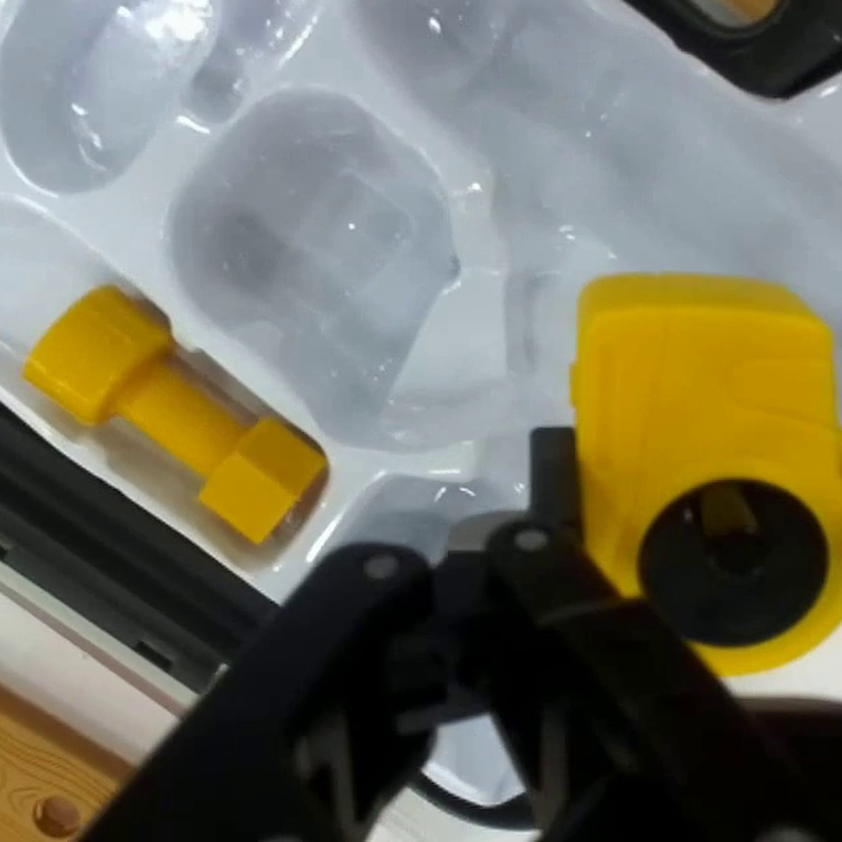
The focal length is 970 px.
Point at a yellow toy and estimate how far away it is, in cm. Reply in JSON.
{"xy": [98, 364], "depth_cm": 21.8}
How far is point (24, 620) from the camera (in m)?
0.280
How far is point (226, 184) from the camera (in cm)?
23.1
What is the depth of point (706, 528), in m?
0.149
